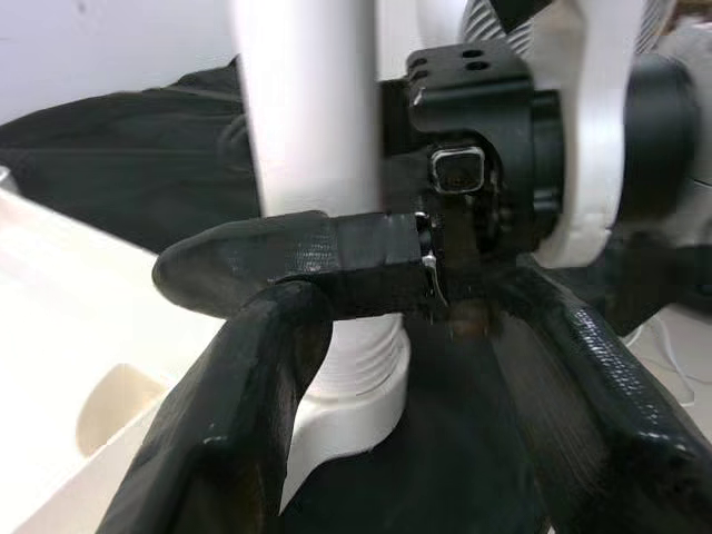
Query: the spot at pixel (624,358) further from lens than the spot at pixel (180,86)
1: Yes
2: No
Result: 2: No
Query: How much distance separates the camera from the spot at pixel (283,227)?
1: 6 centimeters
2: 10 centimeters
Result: 2: 10 centimeters
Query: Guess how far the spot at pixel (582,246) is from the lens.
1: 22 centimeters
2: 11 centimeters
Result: 2: 11 centimeters
